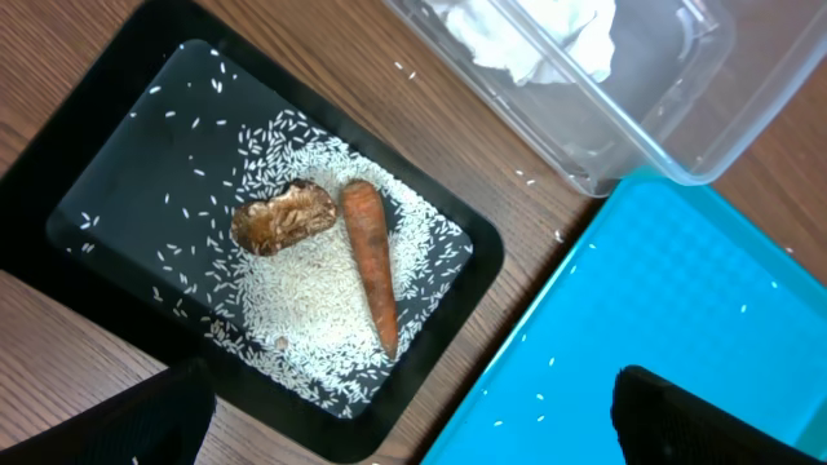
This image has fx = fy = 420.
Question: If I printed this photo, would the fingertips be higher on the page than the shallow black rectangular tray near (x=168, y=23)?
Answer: No.

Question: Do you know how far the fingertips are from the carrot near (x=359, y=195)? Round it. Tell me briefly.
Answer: Measured from the fingertips, the carrot is 19 centimetres away.

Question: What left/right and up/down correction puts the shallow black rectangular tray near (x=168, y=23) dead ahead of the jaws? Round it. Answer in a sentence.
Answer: In the wrist camera view, aligning the jaws with the shallow black rectangular tray near (x=168, y=23) takes a move of 15 centimetres left and 8 centimetres up.

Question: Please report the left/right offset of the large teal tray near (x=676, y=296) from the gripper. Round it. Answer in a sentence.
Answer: To line the gripper up with the large teal tray near (x=676, y=296), it needs to move 22 centimetres right.

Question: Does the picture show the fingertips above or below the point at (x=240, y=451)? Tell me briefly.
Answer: The fingertips appear above the point at (x=240, y=451) in the picture.

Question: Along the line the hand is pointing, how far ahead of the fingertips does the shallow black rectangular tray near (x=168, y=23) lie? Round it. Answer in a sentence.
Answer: The approach-axis offset between the TCP and the shallow black rectangular tray near (x=168, y=23) is 22 centimetres.

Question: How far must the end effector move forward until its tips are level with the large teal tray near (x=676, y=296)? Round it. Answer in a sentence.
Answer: The gripper's remaining advance to be level with the large teal tray near (x=676, y=296) is 22 centimetres.

